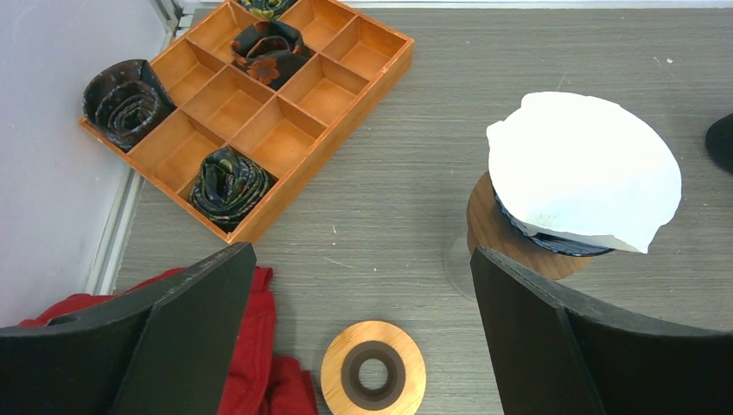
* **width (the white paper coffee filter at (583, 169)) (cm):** 10.9
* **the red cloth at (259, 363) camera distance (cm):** 34.0
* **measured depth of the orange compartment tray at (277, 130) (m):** 0.488
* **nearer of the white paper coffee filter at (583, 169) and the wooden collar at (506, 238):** white paper coffee filter
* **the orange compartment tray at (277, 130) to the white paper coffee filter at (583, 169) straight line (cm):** 37.4
